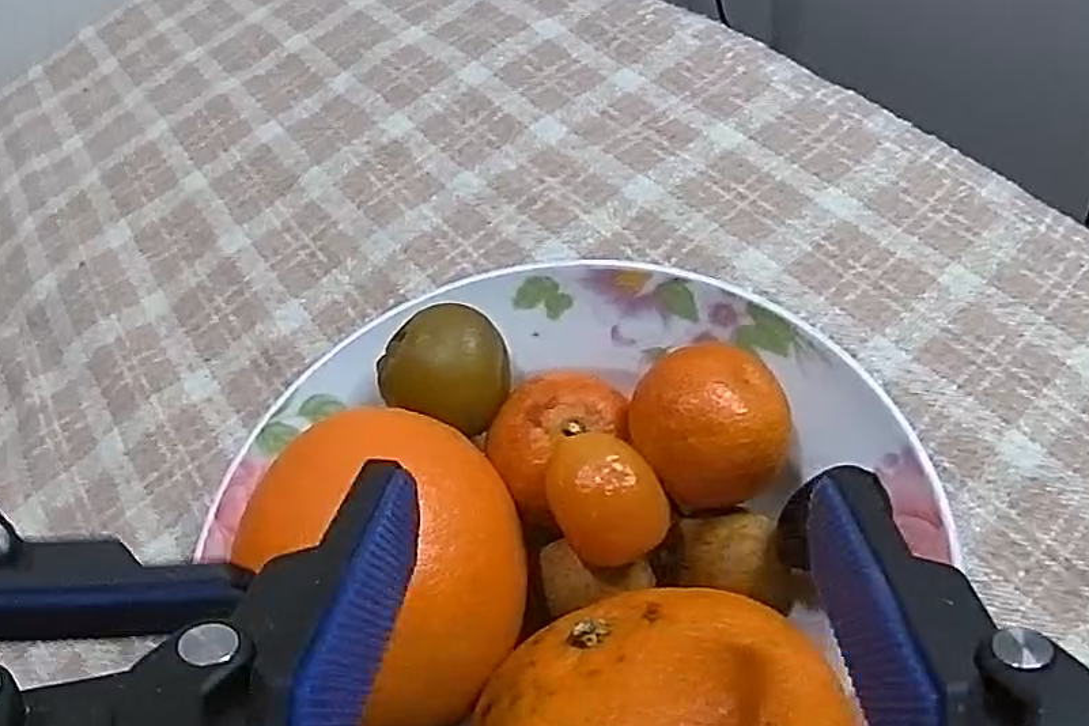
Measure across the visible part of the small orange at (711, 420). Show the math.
True size ≈ 3.6 cm
Edges: (664, 354), (760, 488)
Size in the image = √((760 − 664)² + (488 − 354)²) = 165 px
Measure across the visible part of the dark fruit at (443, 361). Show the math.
True size ≈ 3.1 cm
Edges: (390, 341), (509, 386)
Size in the image = √((509 − 390)² + (386 − 341)²) = 127 px
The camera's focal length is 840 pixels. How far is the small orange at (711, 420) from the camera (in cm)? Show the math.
Distance from the camera = focal length × true size / size in the image = 840 × 3.6 / 165 = 18.3 cm
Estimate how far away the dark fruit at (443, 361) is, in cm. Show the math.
Distance from the camera = focal length × true size / size in the image = 840 × 3.1 / 127 = 20.5 cm
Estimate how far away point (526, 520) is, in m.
0.183
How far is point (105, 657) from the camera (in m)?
0.195
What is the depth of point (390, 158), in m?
0.310
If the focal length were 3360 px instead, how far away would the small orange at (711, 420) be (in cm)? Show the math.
Distance from the camera = focal length × true size / size in the image = 3360 × 3.6 / 165 = 73.3 cm
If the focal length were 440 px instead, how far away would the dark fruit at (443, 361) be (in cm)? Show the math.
Distance from the camera = focal length × true size / size in the image = 440 × 3.1 / 127 = 10.7 cm
